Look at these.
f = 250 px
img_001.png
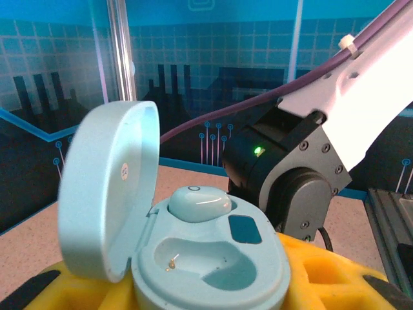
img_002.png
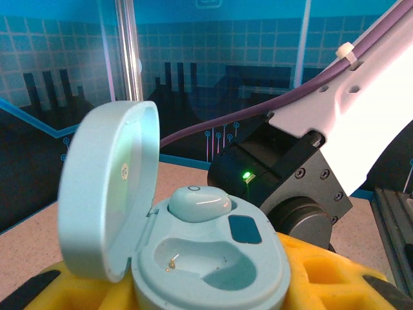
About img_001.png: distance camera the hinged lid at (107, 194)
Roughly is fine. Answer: 0.05 metres
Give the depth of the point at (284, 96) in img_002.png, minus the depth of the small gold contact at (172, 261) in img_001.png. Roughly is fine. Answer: 0.10 metres
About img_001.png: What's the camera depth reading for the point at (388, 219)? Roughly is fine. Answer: 0.53 metres
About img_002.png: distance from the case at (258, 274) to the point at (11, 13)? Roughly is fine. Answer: 0.65 metres
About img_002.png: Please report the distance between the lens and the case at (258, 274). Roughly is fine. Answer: 0.05 metres
